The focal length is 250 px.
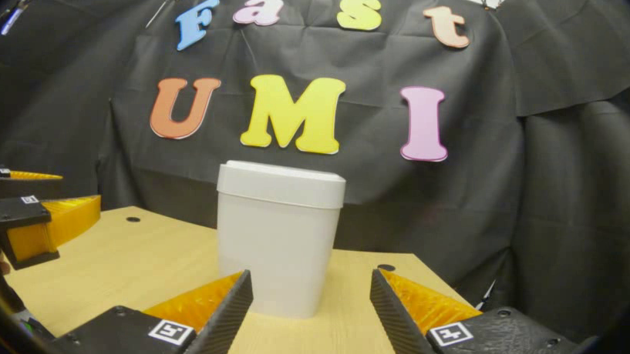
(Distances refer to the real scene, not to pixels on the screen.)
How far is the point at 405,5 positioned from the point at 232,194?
1.118m

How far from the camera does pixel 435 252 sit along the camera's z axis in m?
0.769

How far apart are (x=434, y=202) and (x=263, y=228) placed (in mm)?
637

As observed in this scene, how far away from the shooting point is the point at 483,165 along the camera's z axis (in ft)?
2.397

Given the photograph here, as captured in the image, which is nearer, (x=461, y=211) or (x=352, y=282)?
(x=352, y=282)

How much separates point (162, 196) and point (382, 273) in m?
0.962

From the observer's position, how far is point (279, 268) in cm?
35.8

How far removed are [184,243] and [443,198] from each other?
0.847 m

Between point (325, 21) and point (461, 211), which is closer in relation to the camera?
point (461, 211)

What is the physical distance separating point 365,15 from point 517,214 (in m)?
1.100

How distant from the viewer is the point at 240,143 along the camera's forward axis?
843mm

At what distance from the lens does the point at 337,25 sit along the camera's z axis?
829 mm

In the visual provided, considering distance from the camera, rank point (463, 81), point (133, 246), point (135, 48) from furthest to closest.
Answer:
point (135, 48) > point (463, 81) > point (133, 246)

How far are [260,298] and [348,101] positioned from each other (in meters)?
0.719

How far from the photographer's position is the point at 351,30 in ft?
2.695

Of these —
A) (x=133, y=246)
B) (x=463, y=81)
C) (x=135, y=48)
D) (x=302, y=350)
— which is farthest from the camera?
(x=135, y=48)

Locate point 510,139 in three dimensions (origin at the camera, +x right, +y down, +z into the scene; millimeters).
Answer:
(736, -150, 702)

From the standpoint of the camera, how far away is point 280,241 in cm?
35.2

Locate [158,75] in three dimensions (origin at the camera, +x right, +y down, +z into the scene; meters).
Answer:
(-0.703, -0.505, 0.852)

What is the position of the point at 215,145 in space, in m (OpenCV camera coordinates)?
(-0.362, -0.126, 0.843)

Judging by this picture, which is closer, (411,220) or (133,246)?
(133,246)

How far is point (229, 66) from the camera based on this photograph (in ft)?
2.800

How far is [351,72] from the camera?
814 millimetres
